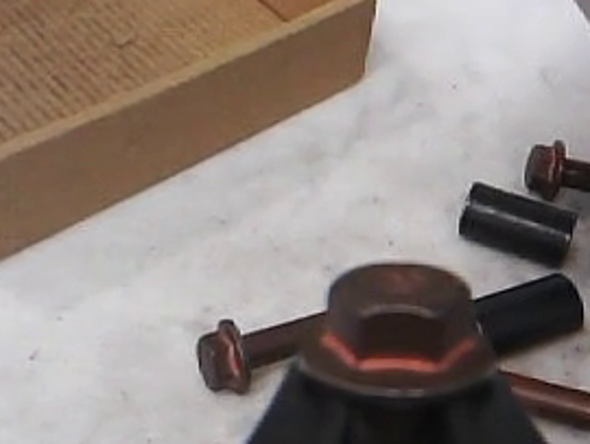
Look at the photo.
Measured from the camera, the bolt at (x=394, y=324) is 0.105 meters away.
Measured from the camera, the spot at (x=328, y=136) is 0.371 meters away.
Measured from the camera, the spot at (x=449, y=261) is 0.333 meters away.
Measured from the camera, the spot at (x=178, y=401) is 0.297 meters away.
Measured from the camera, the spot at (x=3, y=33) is 0.404 meters away.
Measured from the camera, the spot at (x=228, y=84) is 0.343 meters away.
